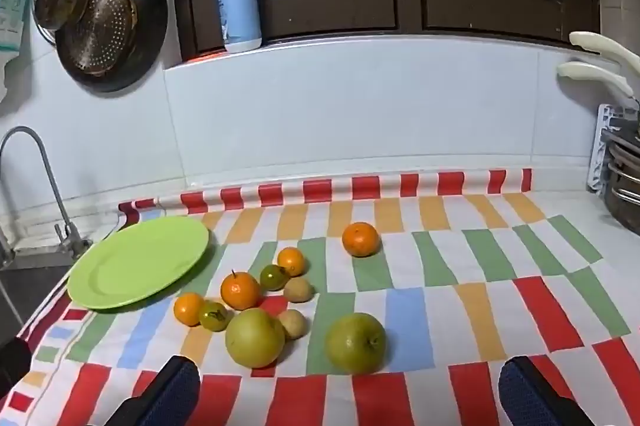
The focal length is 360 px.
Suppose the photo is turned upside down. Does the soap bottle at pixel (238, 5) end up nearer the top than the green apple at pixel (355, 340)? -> No.
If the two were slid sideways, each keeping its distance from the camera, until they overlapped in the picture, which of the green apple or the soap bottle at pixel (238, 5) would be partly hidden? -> The soap bottle.
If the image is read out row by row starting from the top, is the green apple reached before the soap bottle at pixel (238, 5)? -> No.
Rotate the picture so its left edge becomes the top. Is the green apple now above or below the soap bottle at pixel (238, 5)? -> Below.
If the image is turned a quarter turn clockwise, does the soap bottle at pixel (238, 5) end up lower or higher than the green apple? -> Higher.
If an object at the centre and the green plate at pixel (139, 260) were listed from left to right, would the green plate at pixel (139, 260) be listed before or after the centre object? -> Before.
